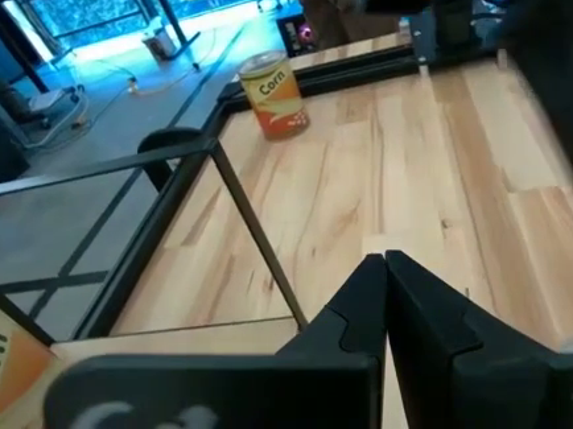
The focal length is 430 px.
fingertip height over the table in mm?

185

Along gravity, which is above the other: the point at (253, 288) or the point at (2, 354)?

point at (2, 354)

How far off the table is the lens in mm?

268

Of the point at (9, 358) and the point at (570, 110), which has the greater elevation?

point at (570, 110)

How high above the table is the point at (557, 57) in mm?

188

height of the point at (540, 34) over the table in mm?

196

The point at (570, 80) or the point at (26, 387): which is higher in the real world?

point at (570, 80)

